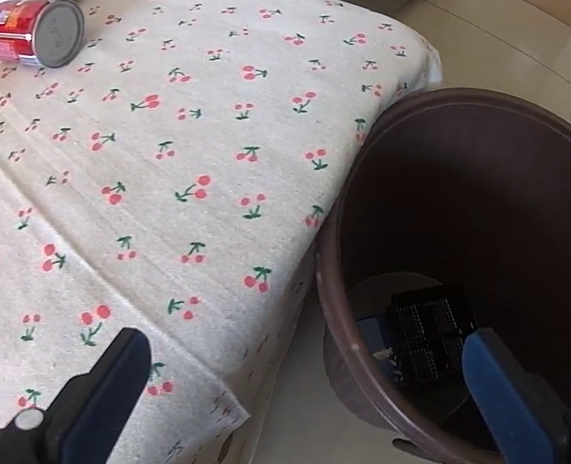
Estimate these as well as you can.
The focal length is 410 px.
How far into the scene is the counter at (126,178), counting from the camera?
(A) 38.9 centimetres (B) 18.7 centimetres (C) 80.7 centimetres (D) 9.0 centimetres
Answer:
(B) 18.7 centimetres
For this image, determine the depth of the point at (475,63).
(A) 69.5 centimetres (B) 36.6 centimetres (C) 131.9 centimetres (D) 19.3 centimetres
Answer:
(A) 69.5 centimetres
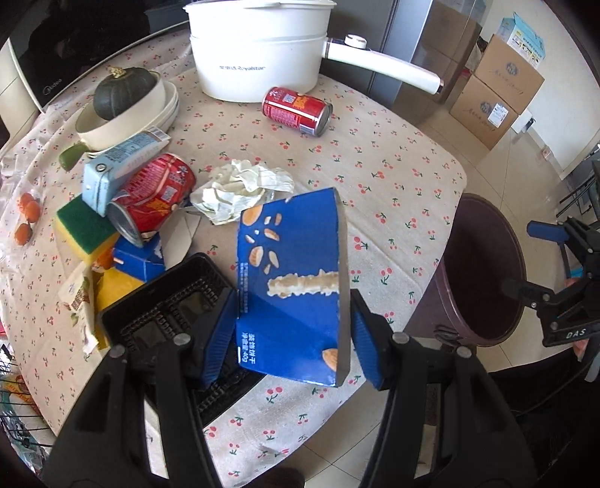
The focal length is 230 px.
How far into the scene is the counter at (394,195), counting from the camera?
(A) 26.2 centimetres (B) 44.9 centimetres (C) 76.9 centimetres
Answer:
(A) 26.2 centimetres
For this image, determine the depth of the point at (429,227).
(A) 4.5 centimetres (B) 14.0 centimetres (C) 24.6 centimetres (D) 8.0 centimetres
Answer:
(C) 24.6 centimetres
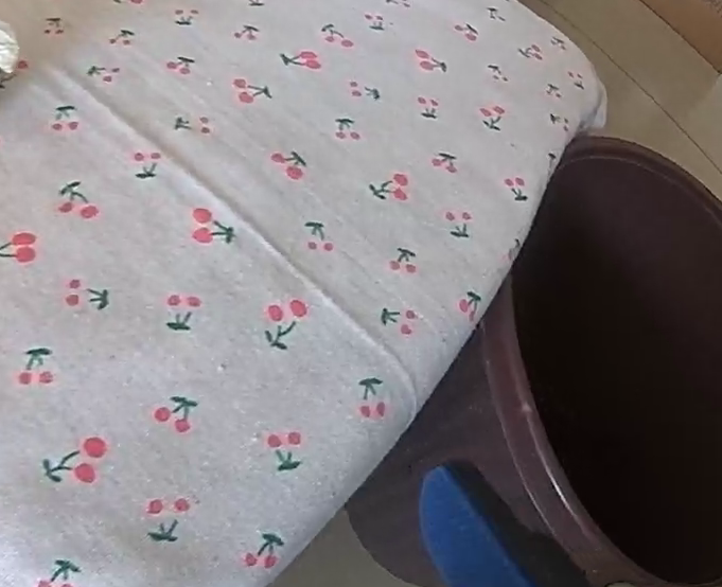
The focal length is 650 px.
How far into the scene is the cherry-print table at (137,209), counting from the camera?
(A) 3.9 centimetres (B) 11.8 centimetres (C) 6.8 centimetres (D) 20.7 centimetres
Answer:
(D) 20.7 centimetres
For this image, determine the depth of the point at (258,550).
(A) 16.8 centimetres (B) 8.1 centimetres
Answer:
(A) 16.8 centimetres
